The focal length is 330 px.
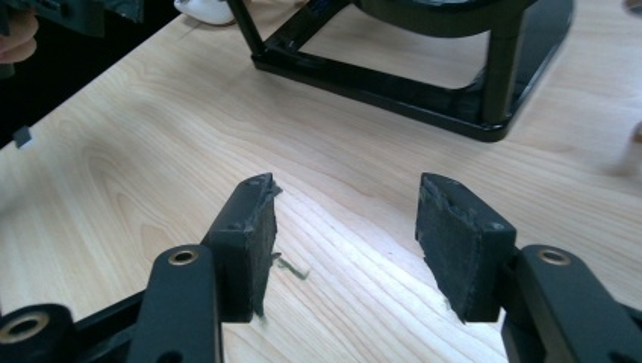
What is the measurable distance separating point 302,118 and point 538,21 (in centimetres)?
20.5

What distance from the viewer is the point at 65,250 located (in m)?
0.29

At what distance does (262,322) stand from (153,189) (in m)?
0.17

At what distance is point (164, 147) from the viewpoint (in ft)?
1.09

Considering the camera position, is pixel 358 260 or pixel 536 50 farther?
pixel 536 50

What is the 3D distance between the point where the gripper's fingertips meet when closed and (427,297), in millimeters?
103

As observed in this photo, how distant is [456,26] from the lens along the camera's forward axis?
0.528 feet

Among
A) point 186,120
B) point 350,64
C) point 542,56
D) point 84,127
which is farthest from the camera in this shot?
point 84,127

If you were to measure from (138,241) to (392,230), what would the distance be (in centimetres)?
20.6

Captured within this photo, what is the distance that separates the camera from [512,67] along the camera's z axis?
18.5 centimetres

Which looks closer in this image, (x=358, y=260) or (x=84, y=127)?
(x=358, y=260)

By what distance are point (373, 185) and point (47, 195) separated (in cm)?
34.7

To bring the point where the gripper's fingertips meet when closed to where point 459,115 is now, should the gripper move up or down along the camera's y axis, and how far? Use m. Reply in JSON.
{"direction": "up", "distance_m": 0.052}

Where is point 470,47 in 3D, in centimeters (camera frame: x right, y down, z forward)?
(13.0, -11.6, 28.3)

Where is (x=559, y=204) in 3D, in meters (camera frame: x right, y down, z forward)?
(0.138, 0.014, 0.188)

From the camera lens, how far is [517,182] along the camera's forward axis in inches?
7.99

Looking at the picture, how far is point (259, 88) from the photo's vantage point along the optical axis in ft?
1.12

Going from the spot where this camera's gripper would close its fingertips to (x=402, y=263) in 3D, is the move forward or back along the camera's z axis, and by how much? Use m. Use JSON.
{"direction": "forward", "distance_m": 0.083}

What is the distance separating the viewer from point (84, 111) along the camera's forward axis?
43.3 cm

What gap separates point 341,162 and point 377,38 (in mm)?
156

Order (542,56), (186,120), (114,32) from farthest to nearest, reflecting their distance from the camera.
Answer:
(114,32) > (186,120) > (542,56)

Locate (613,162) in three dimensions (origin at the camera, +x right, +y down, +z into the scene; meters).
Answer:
(0.173, -0.011, 0.192)

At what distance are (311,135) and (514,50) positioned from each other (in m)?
0.16

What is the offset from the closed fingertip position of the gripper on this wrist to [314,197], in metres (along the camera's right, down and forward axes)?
(-0.013, 0.005, 0.130)

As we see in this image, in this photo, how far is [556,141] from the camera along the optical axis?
0.21 meters

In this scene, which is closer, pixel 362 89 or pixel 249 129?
pixel 362 89

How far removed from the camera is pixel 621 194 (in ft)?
0.60
